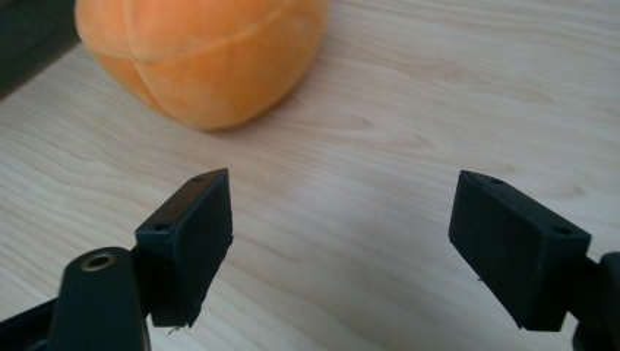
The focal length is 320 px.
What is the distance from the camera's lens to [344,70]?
0.23 m

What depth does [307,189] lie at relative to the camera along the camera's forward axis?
183 millimetres

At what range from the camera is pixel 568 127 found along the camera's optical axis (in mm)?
184

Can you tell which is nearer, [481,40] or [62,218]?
[62,218]

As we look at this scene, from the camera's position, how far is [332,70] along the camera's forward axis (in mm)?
226

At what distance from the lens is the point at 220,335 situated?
0.496 feet

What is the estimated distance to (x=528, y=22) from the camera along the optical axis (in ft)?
0.75

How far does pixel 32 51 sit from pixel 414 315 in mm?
360

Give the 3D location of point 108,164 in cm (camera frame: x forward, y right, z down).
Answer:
(20.8, -13.2, -0.7)

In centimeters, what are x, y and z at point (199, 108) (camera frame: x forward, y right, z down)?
(15.9, -5.5, -3.3)

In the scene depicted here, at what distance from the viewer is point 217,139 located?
0.21 meters

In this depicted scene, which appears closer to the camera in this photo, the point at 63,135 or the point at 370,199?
the point at 370,199

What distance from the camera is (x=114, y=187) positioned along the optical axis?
19.8cm

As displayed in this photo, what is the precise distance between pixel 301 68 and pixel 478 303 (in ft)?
0.50

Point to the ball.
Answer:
(201,56)

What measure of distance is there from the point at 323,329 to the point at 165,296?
102mm

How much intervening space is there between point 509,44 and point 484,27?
0.92 inches

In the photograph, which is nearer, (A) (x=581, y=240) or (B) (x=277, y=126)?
(A) (x=581, y=240)
